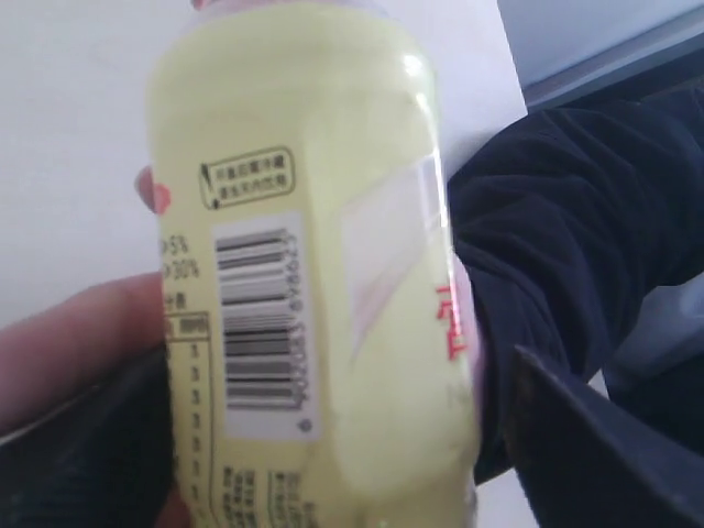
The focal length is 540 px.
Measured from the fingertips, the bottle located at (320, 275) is 0.045 m away.
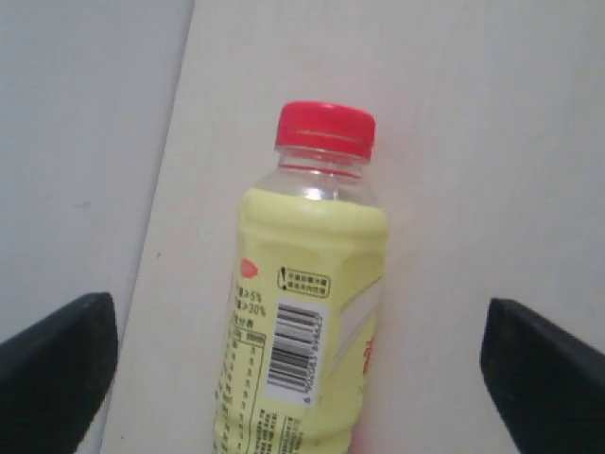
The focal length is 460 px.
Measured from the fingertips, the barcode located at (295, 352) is 0.051 m away.
